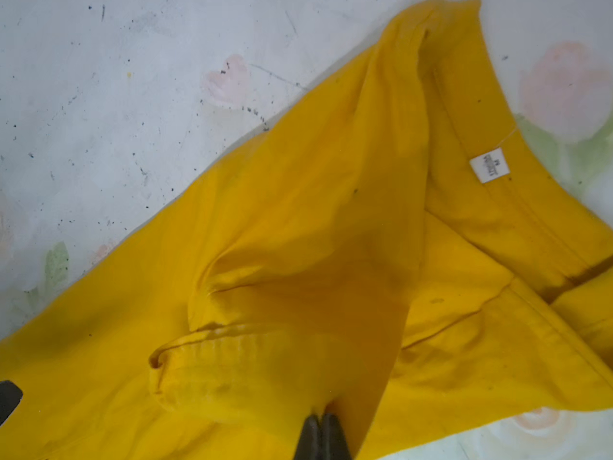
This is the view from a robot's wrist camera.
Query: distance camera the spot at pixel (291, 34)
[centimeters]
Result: That's 21.2 centimeters.
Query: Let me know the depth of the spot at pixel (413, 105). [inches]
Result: The camera is 6.6 inches from the spot at pixel (413, 105).
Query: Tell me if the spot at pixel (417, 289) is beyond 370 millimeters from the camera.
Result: Nope.
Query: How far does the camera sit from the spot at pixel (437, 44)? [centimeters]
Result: It's 17.2 centimeters away.
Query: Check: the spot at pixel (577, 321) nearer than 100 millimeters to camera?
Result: Nope.
